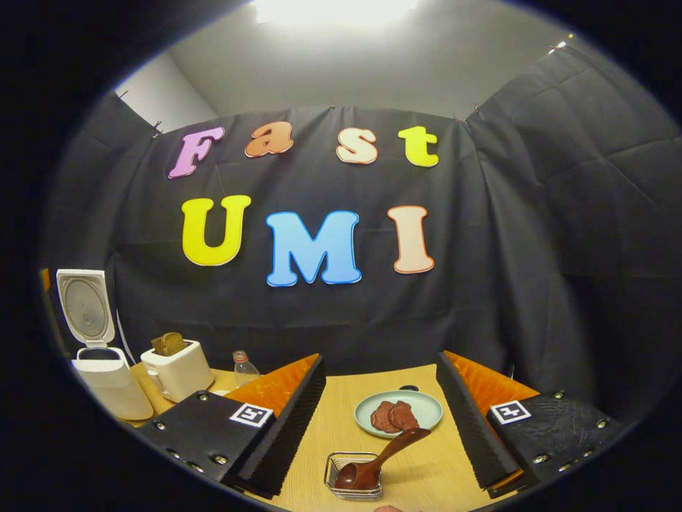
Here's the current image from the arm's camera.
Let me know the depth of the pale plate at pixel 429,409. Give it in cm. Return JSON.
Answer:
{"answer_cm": 38.2}
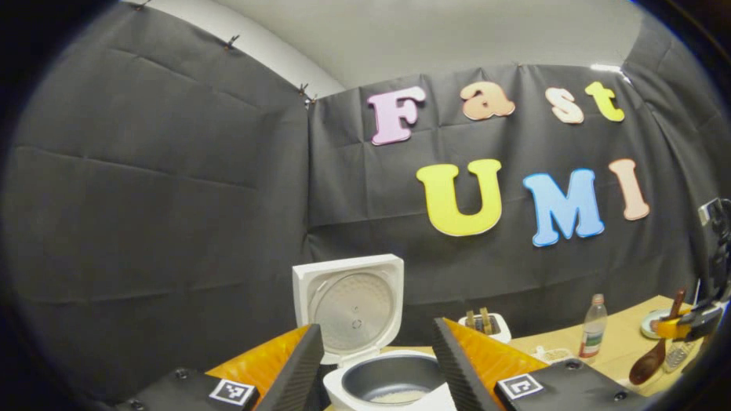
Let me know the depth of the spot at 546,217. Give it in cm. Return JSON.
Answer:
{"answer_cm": 79.2}
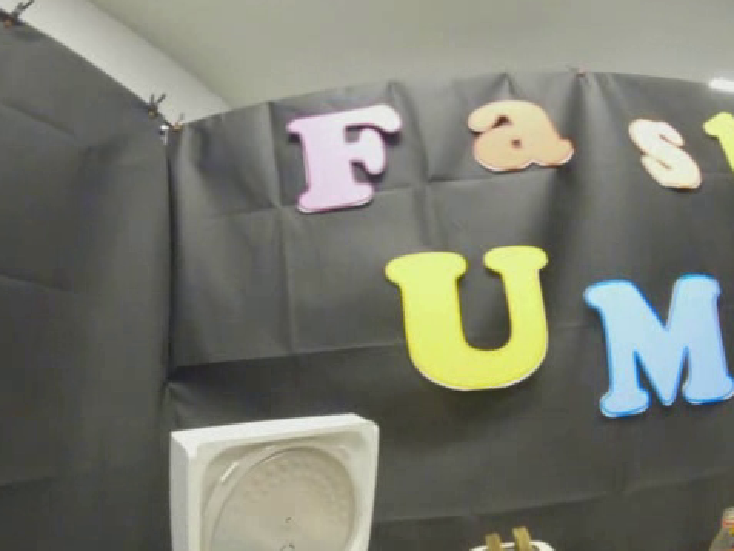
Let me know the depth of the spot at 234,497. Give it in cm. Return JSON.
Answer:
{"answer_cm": 41.1}
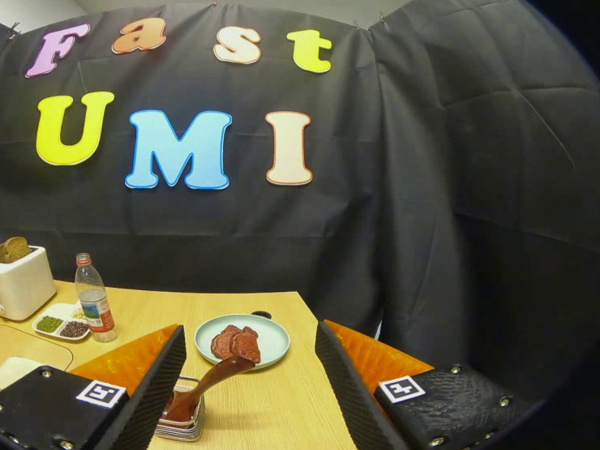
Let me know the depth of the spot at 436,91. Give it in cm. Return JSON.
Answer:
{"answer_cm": 72.4}
